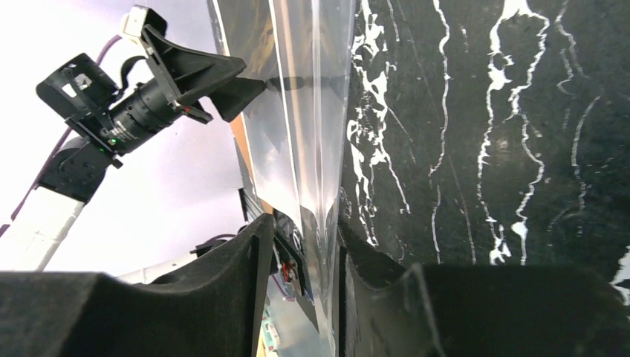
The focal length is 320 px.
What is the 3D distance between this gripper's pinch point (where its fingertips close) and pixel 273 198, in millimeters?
407

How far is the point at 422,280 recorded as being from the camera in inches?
1.44

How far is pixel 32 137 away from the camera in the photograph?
2.146ft

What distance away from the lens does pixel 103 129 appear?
0.39 m

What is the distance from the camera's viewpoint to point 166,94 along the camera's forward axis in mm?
349

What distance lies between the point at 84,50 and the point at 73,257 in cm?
45.9

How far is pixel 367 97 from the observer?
23.6 cm

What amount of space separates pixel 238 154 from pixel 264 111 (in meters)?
0.33

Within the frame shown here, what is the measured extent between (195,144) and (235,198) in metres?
0.18

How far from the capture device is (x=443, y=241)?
19.7cm

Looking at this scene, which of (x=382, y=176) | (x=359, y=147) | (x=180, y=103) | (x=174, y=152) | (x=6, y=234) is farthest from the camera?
(x=174, y=152)

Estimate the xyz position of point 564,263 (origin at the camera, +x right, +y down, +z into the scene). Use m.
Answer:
(0.105, 0.034, 0.134)

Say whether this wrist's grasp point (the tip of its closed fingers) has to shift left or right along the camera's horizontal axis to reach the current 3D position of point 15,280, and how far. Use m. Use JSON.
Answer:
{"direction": "left", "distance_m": 0.023}

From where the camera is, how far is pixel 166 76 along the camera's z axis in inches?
13.60

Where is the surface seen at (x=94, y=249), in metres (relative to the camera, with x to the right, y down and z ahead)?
(-0.517, 0.158, 0.747)

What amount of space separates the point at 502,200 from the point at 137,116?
1.299 feet

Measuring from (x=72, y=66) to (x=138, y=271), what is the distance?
1.088ft

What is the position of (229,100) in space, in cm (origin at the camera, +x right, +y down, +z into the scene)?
(-11.8, -11.1, 43.8)

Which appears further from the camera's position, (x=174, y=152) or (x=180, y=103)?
(x=174, y=152)

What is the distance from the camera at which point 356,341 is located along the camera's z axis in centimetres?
7.0

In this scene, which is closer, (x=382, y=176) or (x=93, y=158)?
(x=382, y=176)

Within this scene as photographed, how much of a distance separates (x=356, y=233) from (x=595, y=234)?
196mm

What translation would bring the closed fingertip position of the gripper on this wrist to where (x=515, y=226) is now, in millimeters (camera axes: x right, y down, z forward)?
(102, 3, 2)

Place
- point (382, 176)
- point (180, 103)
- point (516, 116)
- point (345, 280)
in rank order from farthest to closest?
point (180, 103) > point (382, 176) > point (516, 116) > point (345, 280)

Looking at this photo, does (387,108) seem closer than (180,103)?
Yes

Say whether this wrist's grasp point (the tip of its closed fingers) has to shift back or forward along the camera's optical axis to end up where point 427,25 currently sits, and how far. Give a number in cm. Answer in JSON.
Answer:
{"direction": "forward", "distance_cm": 2.0}

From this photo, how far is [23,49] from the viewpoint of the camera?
0.62m
